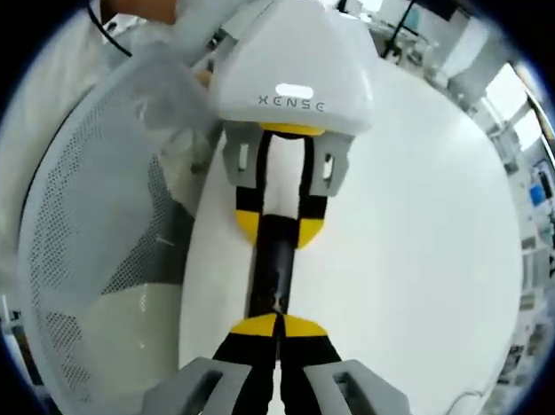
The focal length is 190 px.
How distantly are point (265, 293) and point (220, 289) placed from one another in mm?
50

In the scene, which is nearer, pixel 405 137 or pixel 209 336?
pixel 209 336

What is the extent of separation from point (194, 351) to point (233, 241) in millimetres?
144

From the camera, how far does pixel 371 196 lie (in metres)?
0.233

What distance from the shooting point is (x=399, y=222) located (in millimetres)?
225

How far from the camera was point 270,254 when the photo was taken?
18.3 cm

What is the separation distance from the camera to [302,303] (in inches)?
7.29

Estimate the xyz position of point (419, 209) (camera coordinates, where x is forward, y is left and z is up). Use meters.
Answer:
(0.234, -0.223, 0.001)

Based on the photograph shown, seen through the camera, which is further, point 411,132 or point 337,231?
point 411,132

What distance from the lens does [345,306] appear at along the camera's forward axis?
0.186m

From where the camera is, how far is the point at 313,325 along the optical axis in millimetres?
81

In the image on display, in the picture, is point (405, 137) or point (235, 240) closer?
point (235, 240)

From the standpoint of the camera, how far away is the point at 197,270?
0.603 ft

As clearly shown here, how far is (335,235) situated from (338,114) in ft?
0.588

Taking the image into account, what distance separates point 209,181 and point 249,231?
0.088 metres

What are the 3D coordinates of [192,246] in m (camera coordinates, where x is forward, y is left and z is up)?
(0.191, 0.095, -0.043)

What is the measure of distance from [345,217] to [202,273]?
0.589ft

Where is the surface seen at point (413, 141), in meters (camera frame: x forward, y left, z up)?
(0.283, -0.266, 0.136)

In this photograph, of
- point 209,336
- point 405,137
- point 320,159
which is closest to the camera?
point 320,159

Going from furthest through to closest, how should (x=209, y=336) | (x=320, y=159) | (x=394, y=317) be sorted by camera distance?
(x=394, y=317)
(x=209, y=336)
(x=320, y=159)

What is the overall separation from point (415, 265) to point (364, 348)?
0.441 ft

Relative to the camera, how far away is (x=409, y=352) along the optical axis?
0.163 m

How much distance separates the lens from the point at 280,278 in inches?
6.95
